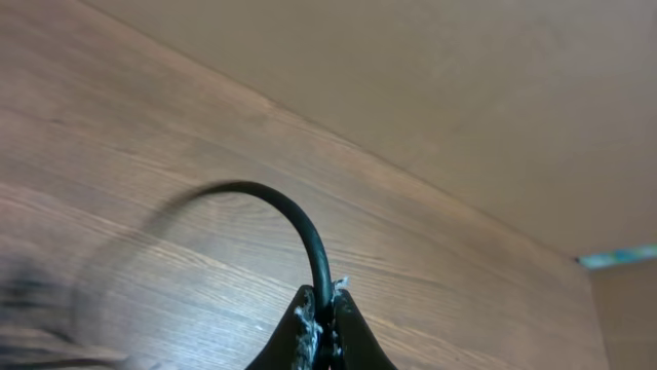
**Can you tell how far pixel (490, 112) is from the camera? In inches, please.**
26.3 inches, roughly.

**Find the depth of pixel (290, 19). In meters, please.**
0.593 meters.

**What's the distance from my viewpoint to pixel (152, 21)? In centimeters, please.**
Close to 65.6 centimeters.

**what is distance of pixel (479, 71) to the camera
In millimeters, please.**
About 600 millimeters from the camera.

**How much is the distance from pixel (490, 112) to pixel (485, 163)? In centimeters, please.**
Best guess: 16.1 centimeters.

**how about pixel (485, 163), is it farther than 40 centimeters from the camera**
Yes.

